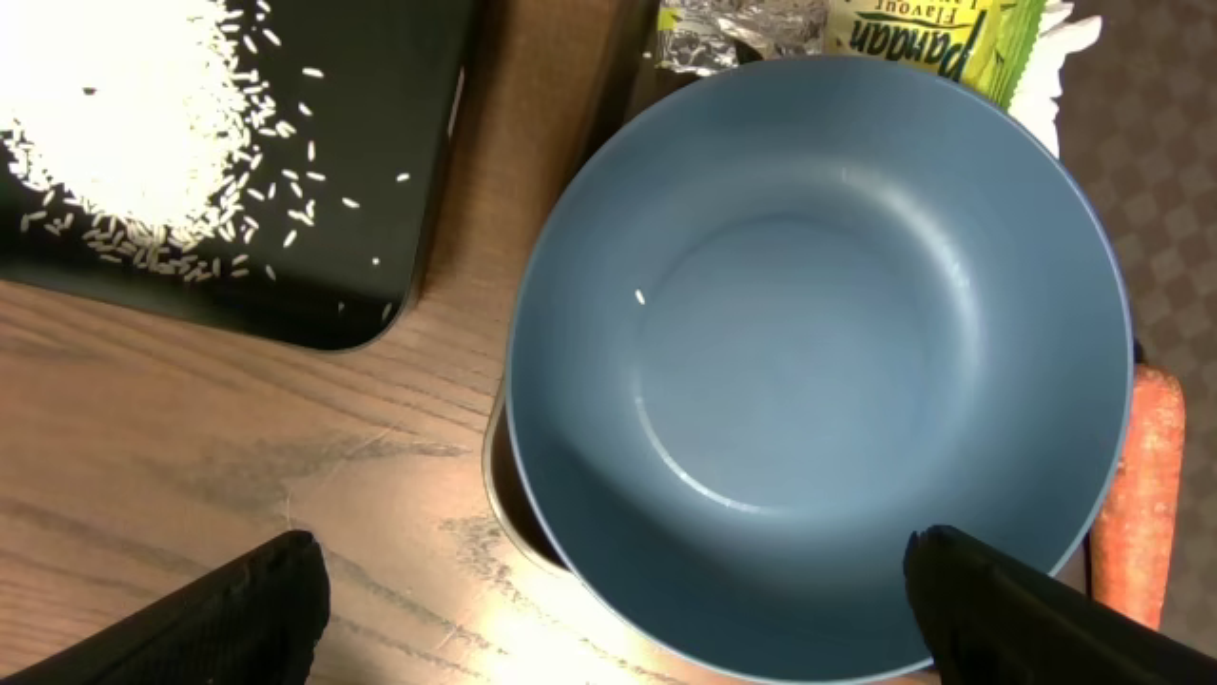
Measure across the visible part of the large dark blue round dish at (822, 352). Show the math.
Real span ≈ 20.0 cm
Opposite edges: (508, 370), (1130, 370)
Span in the image = 1130 - 508 = 622 px
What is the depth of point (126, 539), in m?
0.24
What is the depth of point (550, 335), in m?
0.21
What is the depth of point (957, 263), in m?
0.23
